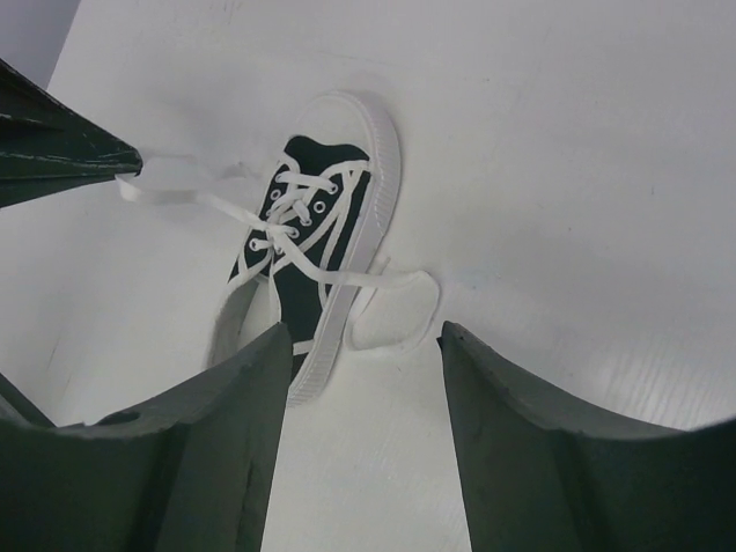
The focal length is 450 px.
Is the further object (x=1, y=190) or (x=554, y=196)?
(x=554, y=196)

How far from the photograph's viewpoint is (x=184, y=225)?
439 millimetres

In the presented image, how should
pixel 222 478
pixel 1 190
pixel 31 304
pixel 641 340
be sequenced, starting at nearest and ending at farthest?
pixel 222 478, pixel 1 190, pixel 641 340, pixel 31 304

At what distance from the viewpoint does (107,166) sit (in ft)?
0.775

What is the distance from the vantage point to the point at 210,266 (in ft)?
1.367

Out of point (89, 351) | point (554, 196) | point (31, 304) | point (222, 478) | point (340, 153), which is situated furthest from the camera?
point (31, 304)

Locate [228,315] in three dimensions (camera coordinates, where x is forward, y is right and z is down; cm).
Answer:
(31.4, -9.7, 2.7)

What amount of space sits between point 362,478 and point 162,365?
0.224 m

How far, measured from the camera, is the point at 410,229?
1.108ft

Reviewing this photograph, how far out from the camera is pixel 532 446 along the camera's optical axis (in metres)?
0.067

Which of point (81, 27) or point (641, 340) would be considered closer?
point (641, 340)

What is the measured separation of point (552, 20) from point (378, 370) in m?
0.278

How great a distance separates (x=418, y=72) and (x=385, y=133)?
2.57 inches

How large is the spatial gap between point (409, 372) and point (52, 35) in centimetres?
66.7

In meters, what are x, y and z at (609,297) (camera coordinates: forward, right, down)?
(0.275, 0.148, 0.014)

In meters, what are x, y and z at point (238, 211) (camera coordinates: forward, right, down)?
(0.409, -0.117, -0.058)

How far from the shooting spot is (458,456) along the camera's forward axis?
0.405ft

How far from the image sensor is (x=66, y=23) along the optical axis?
61.0cm

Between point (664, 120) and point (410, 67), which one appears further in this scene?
point (410, 67)

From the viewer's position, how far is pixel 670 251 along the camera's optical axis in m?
0.264

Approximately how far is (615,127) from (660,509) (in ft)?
0.986

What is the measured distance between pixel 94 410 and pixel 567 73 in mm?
519

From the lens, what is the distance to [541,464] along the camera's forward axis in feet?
0.210
